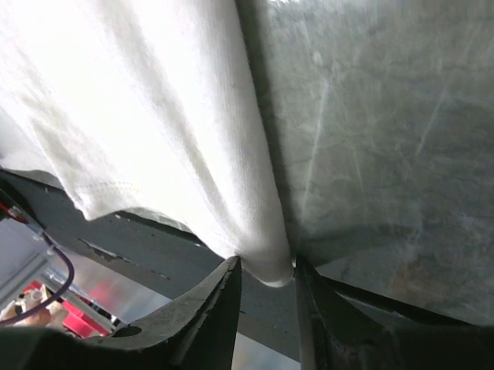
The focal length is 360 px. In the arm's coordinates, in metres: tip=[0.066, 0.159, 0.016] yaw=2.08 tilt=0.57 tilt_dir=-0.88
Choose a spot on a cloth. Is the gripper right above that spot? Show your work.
Cloth: pixel (126, 98)
Where the gripper would land: (267, 264)
Gap right in the picture ≈ -0.050 m
Gap up in the picture ≈ 0.062 m
Picture right, in the arm's axes = (cos(yaw), sin(yaw)) = (cos(2.08), sin(2.08)) = (-0.487, 0.873)
Picture up, in the arm's axes = (-sin(yaw), cos(yaw)) = (-0.873, -0.487)
Move = gap right × picture right + gap up × picture up = -0.050 × (-0.487, 0.873) + 0.062 × (-0.873, -0.487) = (-0.030, -0.074) m
New position = tip + move = (0.066, 0.159) + (-0.030, -0.074) = (0.036, 0.085) m
Length of the move = √((-0.030)² + (-0.074)²) = 0.080 m
Lined up (within 0.02 m)? 0.080 ≥ 0.02, so no
